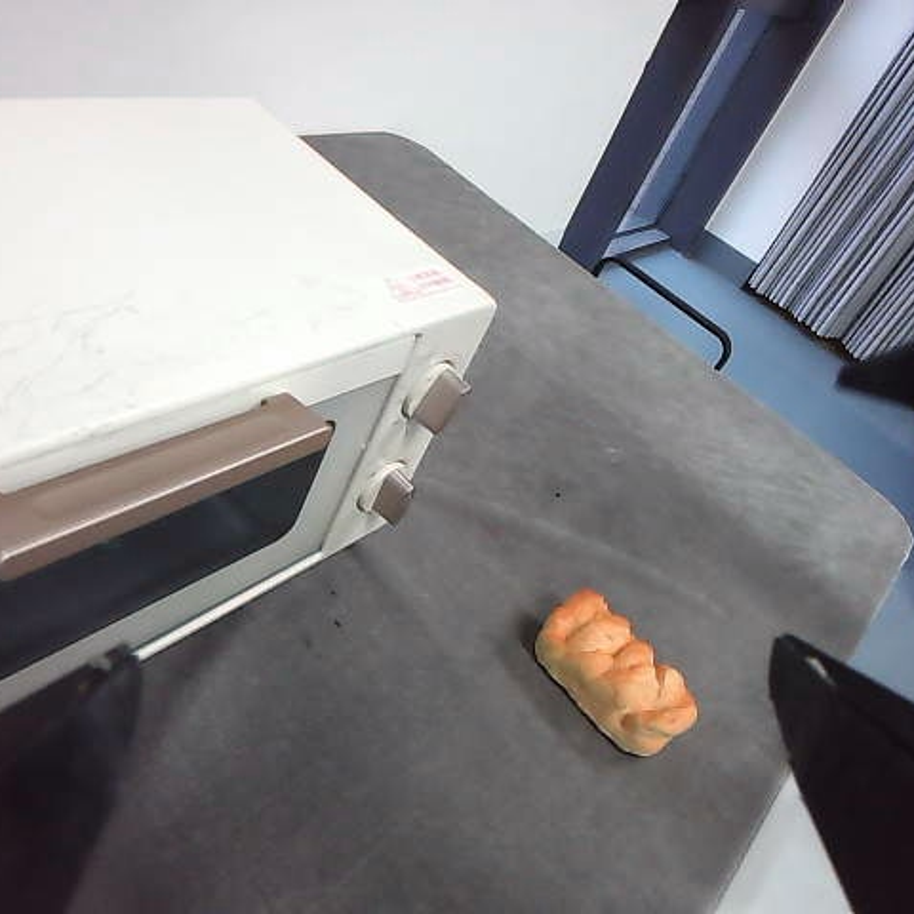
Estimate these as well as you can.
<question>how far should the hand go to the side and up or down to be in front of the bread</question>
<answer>4.2 inches right, then 9.6 inches down</answer>
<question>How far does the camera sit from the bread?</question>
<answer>20.0 inches</answer>
